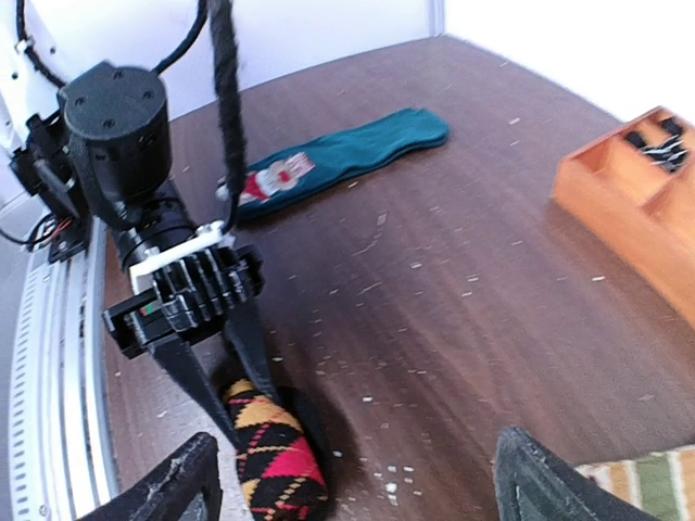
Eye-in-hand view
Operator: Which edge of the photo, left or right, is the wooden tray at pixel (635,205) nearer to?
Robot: Right
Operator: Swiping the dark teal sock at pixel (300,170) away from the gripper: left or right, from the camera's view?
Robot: Left
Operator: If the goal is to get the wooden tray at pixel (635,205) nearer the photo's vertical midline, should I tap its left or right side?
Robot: Right
